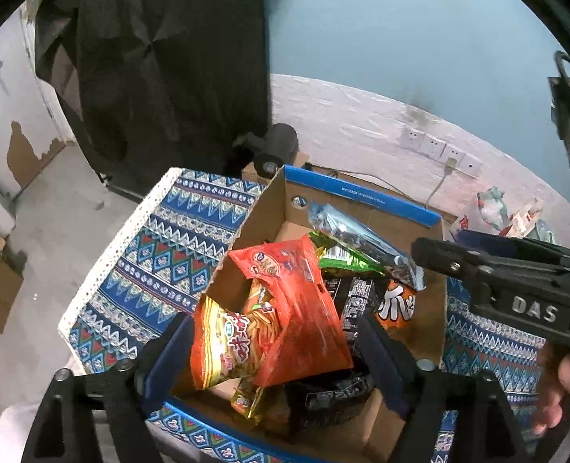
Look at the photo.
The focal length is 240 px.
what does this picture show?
A wrist camera view of black gripper fingers over an open cardboard box of colourful packets on a blue patterned mat.

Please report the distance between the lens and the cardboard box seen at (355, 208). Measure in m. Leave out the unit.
0.321

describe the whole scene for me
An open cardboard box holding several shiny packets, including red, yellow and black ones, sits on a blue patterned mat. Black gripper fingers reach in from the bottom edge and a black robot arm comes in from the right. Behind the box are a white brick wall with power outlets, a pale blue wall above it and a large black sheet on the left.

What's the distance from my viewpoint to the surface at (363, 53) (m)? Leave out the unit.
0.591

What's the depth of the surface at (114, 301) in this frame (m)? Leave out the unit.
0.297

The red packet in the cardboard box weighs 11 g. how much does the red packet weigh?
The red packet weighs 11 g.

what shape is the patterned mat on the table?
Rectangular

